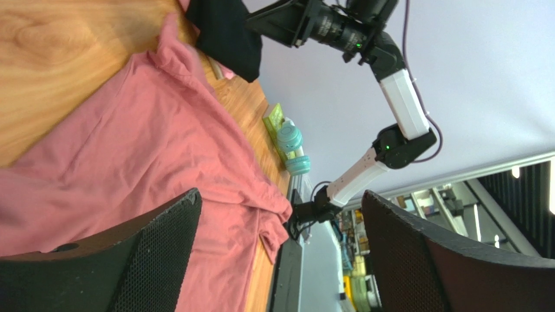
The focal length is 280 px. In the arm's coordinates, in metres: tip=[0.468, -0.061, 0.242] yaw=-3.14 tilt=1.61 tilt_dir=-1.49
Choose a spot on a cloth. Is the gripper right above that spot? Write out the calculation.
Cloth: at (149, 143)
Going straight down, the gripper lands at: (27, 272)
Error right in the image ≈ 0.041 m
Error up in the image ≈ 0.196 m
Image right, in the arm's axes = (cos(yaw), sin(yaw)) = (cos(-3.14), sin(-3.14)) = (-1.000, -0.002)
Image up, in the arm's axes = (-sin(yaw), cos(yaw)) = (0.002, -1.000)
Move = error right × image right + error up × image up = 0.041 × (-1.000, -0.002) + 0.196 × (0.002, -1.000) = (-0.041, -0.196) m
Goal = tip + move = (0.468, -0.061) + (-0.041, -0.196) = (0.427, -0.257) m
Length of the move = √((-0.041)² + (-0.196)²) = 0.200 m
Lined up (within 0.02 m)? 0.200 ≥ 0.02, so no
